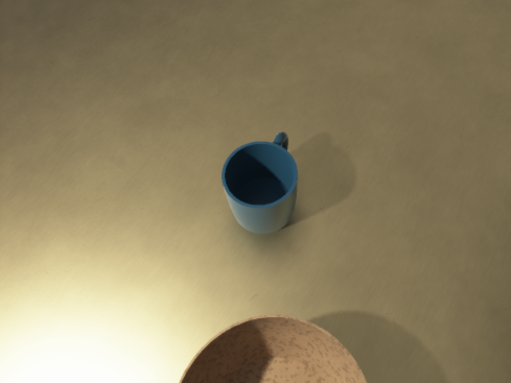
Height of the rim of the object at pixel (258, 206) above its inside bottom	2.6 inches
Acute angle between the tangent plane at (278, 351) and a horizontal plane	63°
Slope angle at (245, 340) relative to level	74°
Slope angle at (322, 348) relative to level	76°
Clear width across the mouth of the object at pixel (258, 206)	2.6 inches
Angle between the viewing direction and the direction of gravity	26°
